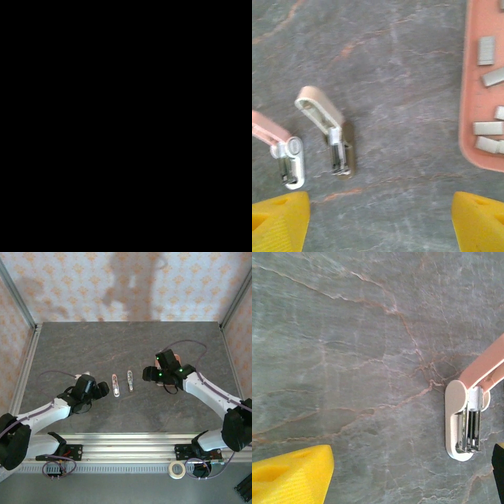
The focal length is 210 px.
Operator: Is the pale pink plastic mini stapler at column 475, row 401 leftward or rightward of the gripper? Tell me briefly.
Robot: Right, judging by the image.
